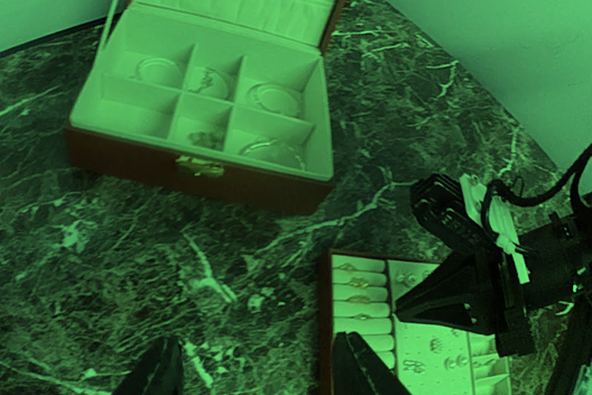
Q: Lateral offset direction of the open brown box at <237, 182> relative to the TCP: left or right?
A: left
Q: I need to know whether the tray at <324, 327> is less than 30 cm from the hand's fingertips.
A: yes
